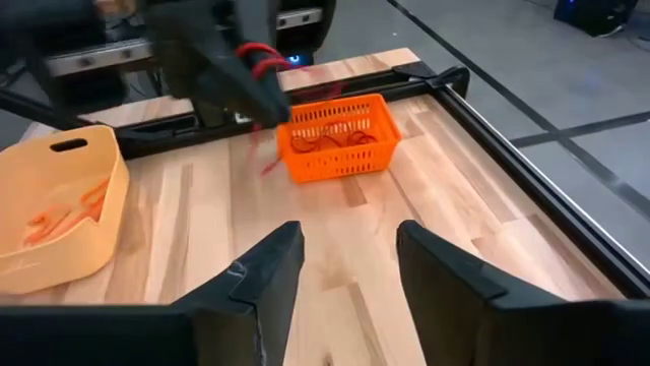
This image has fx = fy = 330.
camera-nearest of the spot at [29, 299] and the spot at [435, 236]:
the spot at [435, 236]
the spot at [52, 88] observed depth:
16.8 cm
the spot at [427, 40] depth:
262.6 cm
